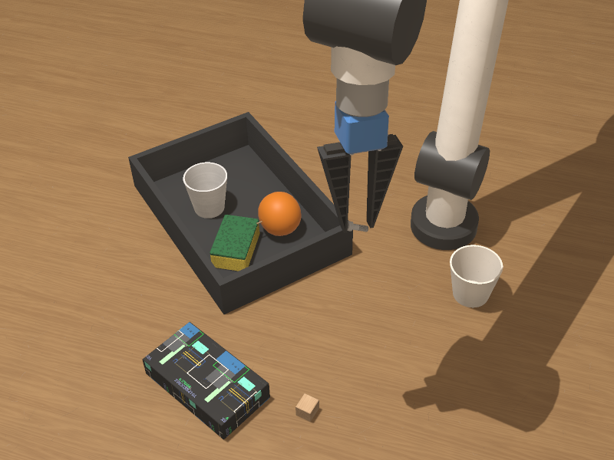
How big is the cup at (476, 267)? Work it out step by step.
True span ~ 10.3 cm
Endpoints: (476, 245), (476, 307)
Span in pixels = 307 - 245 = 62 px
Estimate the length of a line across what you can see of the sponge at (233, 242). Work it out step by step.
True span ~ 6.9 cm
Endpoints: (217, 236), (253, 249)
Span in pixels = sqrt((253 - 217)**2 + (249 - 236)**2) = 38 px
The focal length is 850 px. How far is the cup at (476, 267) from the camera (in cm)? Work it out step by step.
Distance from the camera = focal length * true span / span in pixels = 850 * 10.3 / 62 = 141.2 cm
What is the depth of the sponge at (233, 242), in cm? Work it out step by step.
Distance from the camera = focal length * true span / span in pixels = 850 * 6.9 / 38 = 154.3 cm
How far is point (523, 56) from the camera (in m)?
1.95
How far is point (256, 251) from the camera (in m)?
1.53
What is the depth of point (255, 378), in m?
1.29
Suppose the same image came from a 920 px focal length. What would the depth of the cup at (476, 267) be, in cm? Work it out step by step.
Distance from the camera = focal length * true span / span in pixels = 920 * 10.3 / 62 = 152.8 cm
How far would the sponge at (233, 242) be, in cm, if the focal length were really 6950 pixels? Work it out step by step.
Distance from the camera = focal length * true span / span in pixels = 6950 * 6.9 / 38 = 1262.0 cm
